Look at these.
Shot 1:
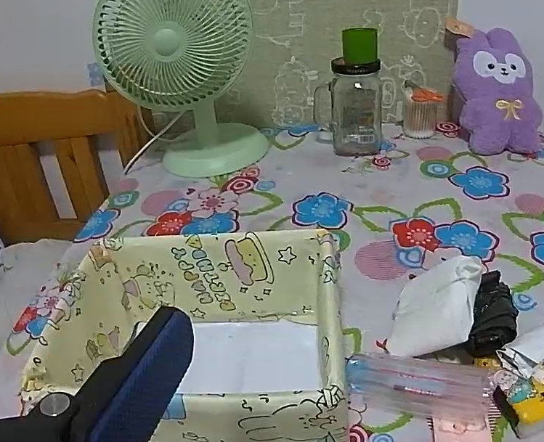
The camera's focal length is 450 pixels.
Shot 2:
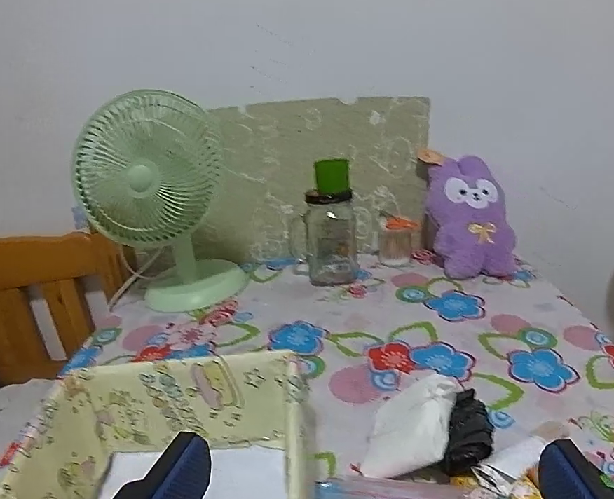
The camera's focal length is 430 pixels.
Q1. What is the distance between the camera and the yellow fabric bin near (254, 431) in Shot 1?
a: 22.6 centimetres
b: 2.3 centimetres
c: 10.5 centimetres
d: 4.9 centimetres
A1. a

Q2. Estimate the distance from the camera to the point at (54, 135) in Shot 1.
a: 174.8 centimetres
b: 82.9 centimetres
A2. b

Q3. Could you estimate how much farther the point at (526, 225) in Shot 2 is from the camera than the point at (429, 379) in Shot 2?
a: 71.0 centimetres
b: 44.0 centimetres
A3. b

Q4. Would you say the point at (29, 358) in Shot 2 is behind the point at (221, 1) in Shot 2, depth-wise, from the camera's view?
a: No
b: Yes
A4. b

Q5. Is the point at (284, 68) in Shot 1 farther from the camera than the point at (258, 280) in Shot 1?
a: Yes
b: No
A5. a

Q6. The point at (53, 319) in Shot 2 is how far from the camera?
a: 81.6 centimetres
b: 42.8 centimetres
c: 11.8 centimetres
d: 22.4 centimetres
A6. a

